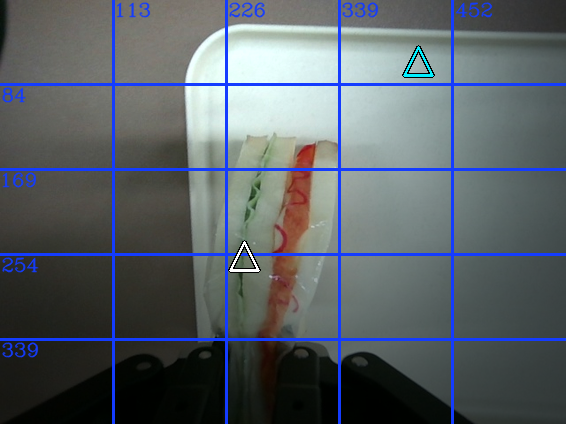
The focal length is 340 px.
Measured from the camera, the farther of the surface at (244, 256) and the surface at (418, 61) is the surface at (418, 61).
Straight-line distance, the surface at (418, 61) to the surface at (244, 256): fifteen centimetres.
